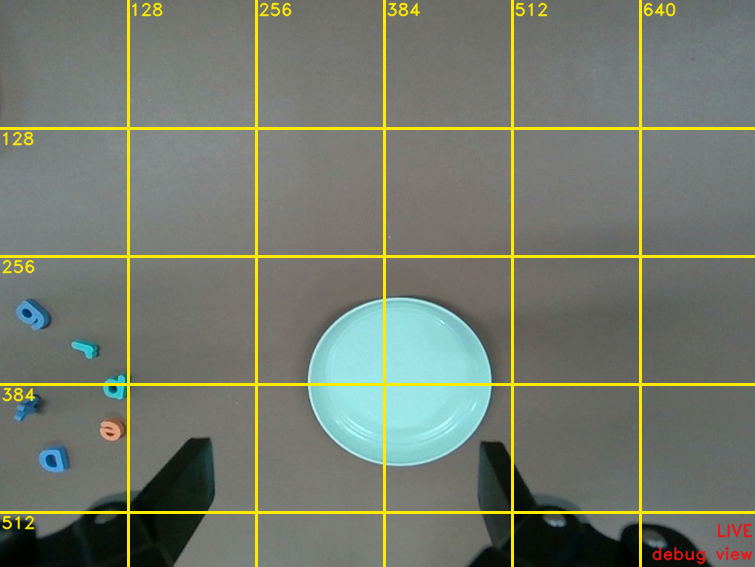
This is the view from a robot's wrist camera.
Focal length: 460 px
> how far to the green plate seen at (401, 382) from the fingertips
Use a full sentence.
The distance separating the green plate seen at (401, 382) from the fingertips is 0.354 m.
